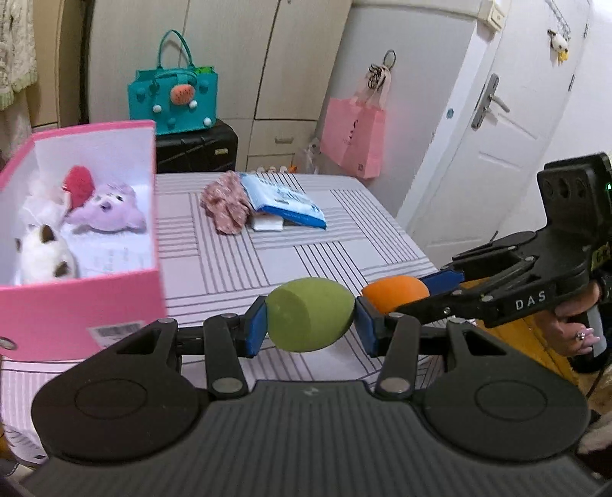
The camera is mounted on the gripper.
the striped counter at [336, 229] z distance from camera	442 mm
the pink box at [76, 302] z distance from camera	142 mm
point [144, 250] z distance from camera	302 mm
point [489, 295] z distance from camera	147 mm
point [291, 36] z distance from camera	975 mm
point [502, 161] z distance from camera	1040 mm
